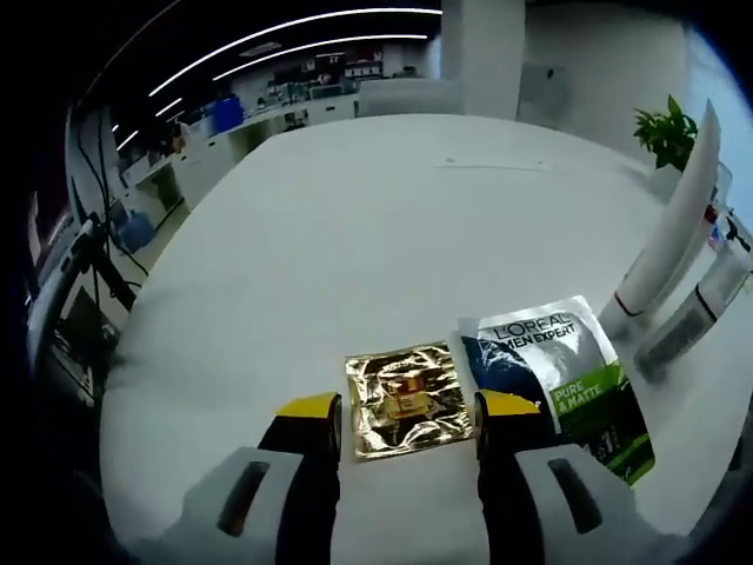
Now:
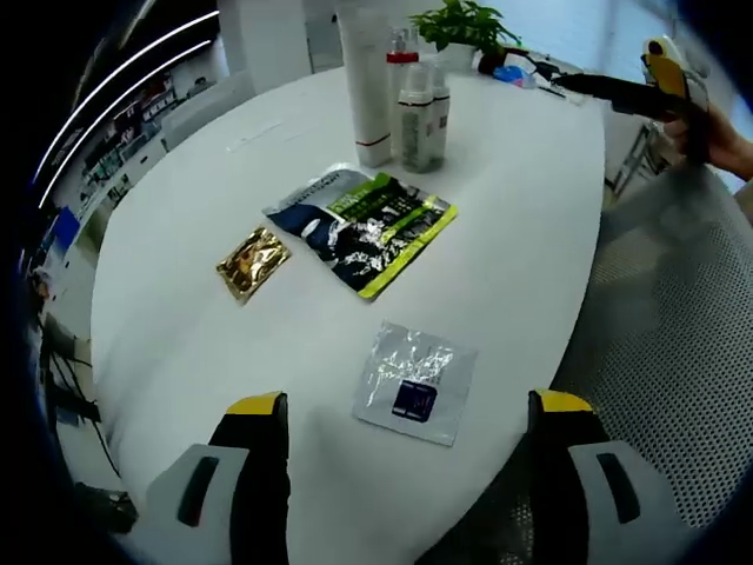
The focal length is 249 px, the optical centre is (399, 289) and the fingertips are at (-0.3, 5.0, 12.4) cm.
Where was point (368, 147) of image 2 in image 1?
[626, 316]
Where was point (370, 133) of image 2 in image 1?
[640, 302]
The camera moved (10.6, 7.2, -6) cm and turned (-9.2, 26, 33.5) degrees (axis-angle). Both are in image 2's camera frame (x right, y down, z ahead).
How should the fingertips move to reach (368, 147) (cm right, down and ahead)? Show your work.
Match in image 1: (626, 316)
Lens distortion: too large to triangulate
Depth by eye: about 23.1 cm
Right of the camera: about -3.3 cm
Down from the camera: about -14.9 cm
Offset = (right, down, depth) - fingertips = (-3.3, -14.9, 23.1) - (-0.3, 5.0, 12.4) = (-3.0, -19.9, 10.7) cm
Between the fingers? no
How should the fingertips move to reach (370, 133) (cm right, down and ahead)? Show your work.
Match in image 1: (640, 302)
Lens distortion: too large to triangulate
Depth by eye: about 21.7 cm
Right of the camera: about -3.1 cm
Down from the camera: about -15.9 cm
Offset = (right, down, depth) - fingertips = (-3.1, -15.9, 21.7) - (-0.3, 5.0, 12.4) = (-2.8, -20.9, 9.3) cm
Between the fingers? no
